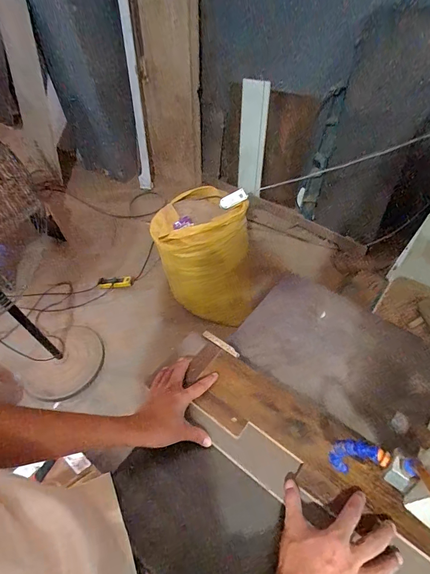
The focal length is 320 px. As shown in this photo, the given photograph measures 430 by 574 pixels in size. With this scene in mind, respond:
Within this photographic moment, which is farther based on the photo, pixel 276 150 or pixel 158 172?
pixel 158 172

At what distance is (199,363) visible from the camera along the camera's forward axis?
1.934ft

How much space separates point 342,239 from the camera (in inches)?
75.62

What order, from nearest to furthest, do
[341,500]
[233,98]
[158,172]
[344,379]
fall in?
[341,500] → [344,379] → [233,98] → [158,172]

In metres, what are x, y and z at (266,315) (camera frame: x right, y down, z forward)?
(0.107, 0.060, 0.677)

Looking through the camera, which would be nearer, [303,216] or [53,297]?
[53,297]

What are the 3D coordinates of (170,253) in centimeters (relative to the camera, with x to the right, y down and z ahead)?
(-19.3, -14.6, 140.3)

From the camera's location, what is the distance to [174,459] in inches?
20.83

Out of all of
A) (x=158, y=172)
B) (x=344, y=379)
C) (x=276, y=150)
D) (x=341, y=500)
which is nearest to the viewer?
(x=341, y=500)

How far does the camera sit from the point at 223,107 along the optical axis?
1.88m

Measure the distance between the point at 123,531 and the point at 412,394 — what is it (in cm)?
50.8

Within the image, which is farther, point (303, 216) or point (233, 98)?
point (303, 216)

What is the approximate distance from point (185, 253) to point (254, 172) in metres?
1.19

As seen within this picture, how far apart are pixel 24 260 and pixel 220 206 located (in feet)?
3.81

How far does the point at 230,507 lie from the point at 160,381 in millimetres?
219

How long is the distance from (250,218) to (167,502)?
192.3cm

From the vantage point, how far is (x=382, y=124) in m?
1.40

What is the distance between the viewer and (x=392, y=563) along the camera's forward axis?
0.41 meters

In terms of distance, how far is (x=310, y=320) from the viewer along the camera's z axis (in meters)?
0.68

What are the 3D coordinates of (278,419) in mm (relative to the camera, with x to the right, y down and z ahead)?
(104, 216, 531)

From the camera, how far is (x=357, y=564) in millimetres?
385

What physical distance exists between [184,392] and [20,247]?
1673mm

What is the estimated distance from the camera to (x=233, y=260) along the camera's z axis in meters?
1.50
